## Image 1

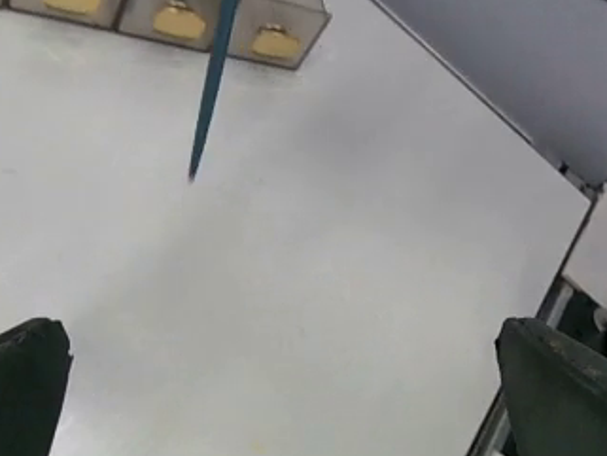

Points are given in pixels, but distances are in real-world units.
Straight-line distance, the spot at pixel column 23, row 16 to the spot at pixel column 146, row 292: 9.1 inches.
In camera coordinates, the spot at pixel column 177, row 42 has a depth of 23.2 inches.
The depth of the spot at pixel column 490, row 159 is 27.9 inches.
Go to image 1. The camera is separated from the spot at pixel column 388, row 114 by 26.4 inches.
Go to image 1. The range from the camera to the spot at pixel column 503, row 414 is 21.3 inches.
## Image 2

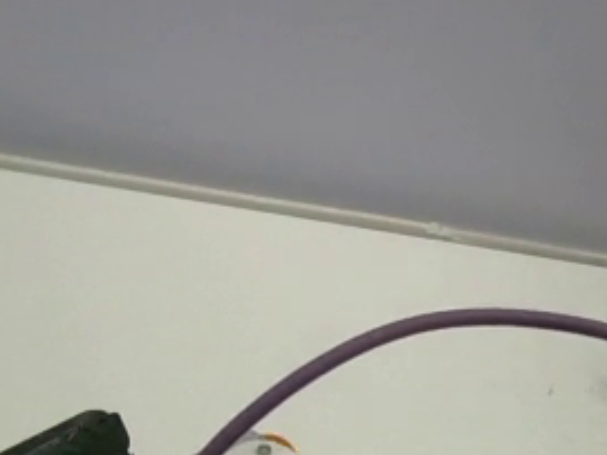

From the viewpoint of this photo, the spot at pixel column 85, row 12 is 28.6 inches away.
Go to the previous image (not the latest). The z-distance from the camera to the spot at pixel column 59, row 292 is 17.1 inches.
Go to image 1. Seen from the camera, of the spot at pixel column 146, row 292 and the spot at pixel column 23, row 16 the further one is the spot at pixel column 23, row 16.
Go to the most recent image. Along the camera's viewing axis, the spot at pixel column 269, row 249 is 29.5 inches out.
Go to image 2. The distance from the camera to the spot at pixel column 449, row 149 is 32.8 inches.
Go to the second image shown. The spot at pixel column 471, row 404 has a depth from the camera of 25.7 inches.
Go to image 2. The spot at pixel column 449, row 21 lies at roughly 29.7 inches from the camera.
